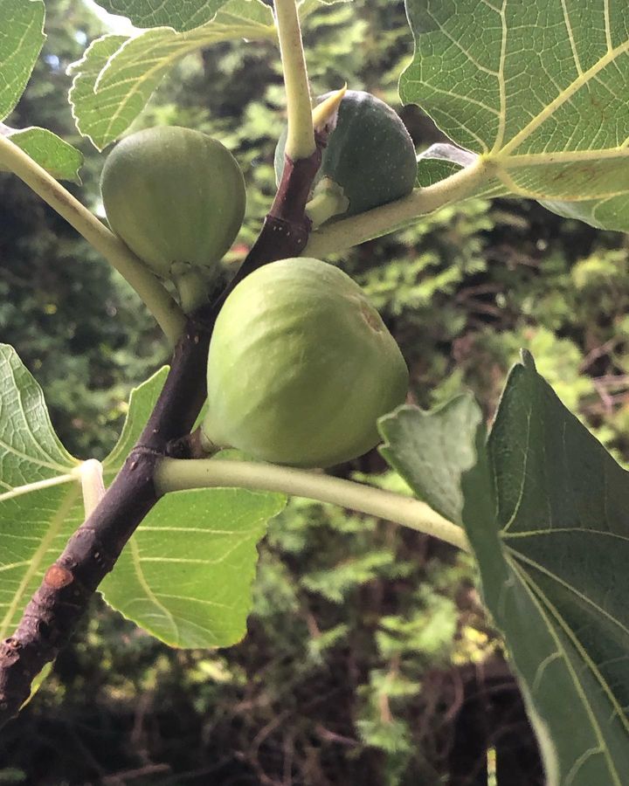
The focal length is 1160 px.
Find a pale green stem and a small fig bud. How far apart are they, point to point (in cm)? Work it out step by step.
Pale green stem: pixel (307, 487), depth: about 22.5 cm
Small fig bud: pixel (361, 158), depth: about 26.7 cm
Gap in the image plane: about 7.4 cm
Depth gap = 26.7 - 22.5 = 4.2 cm
Straight-line distance = sqrt(gap in the image plane^2 + depth gap^2) = sqrt(7.4^2 + 4.2^2) = 8.5 cm
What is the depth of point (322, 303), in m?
0.231
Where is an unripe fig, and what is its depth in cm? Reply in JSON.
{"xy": [300, 368], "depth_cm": 22.7}
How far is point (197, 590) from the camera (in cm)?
35.3
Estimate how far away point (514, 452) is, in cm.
21.4
